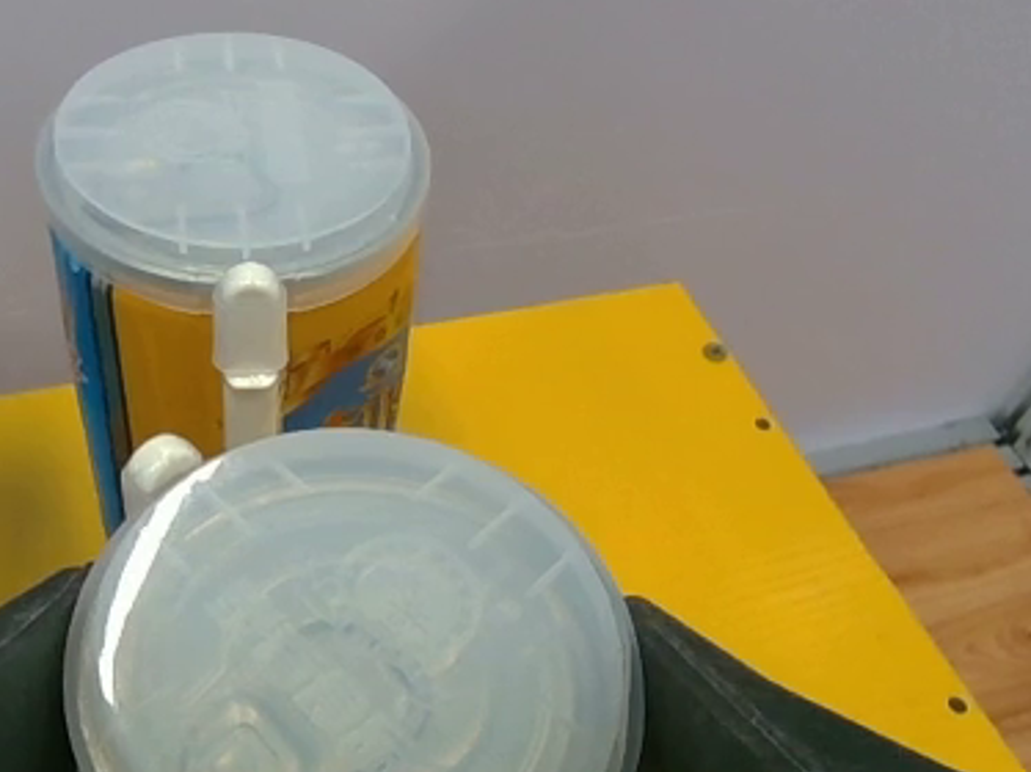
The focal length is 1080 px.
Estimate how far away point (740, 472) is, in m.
0.330
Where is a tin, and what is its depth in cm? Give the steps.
Position in the image: (205, 155)
Edge pixels: (62, 299), (420, 229)
Size in pixels = √((420 - 62)² + (299 - 229)²) = 365 px
Real size ≈ 6.0 cm
Distance = focal length · real size / size in pixels = 1080 · 6.0 / 365 = 17.8 cm
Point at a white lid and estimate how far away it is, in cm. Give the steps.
Position in the image: (356, 696)
Edge pixels: (67, 694), (638, 694)
Size in pixels = 638 - 67 = 571 px
Real size ≈ 6.3 cm
Distance = focal length · real size / size in pixels = 1080 · 6.3 / 571 = 11.9 cm
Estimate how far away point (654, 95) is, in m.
0.524
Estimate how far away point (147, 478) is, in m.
0.142
